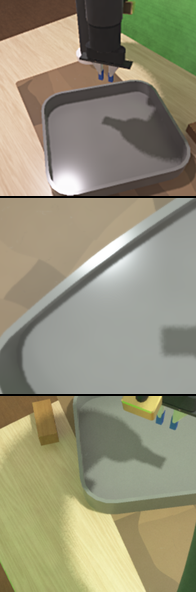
- Depth estimate for the surface at [22, 271], please. (Unit: centimetres) Format: JSON
- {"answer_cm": 27}
- Camera-to-surface at [154, 367] range, in centimetres? Format: JSON
- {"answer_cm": 25}
- Checking: how far is the surface at [76, 306] from my camera right now, in centimetres? Format: JSON
- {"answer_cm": 26}
